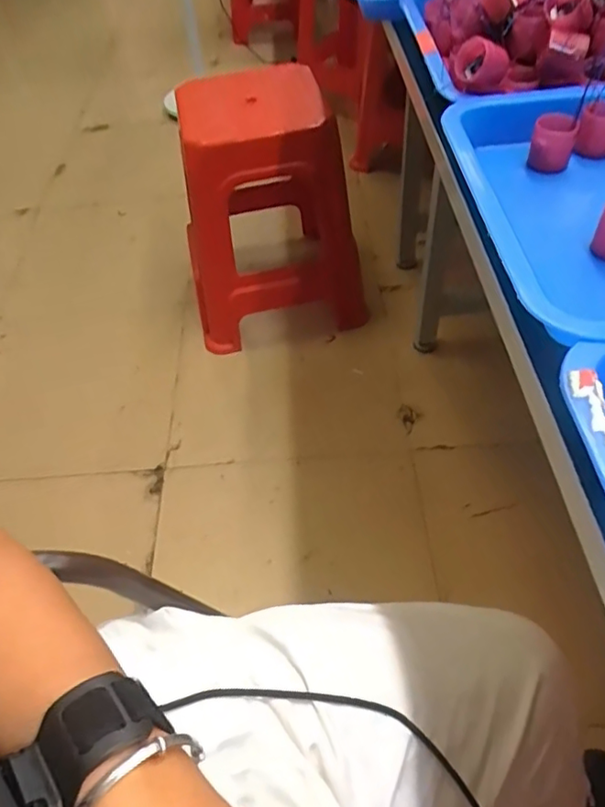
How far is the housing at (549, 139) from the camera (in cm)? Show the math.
Edge pixels: (559, 112), (544, 173)
Physical size ≈ 4.6 cm
Size in the image = sqrt((559 - 544)^2 + (173 - 112)^2) = 63 px
Focal length ≈ 570 px
Depth = focal length * physical size / size in the image = 570 * 4.6 / 63 = 41.6 cm
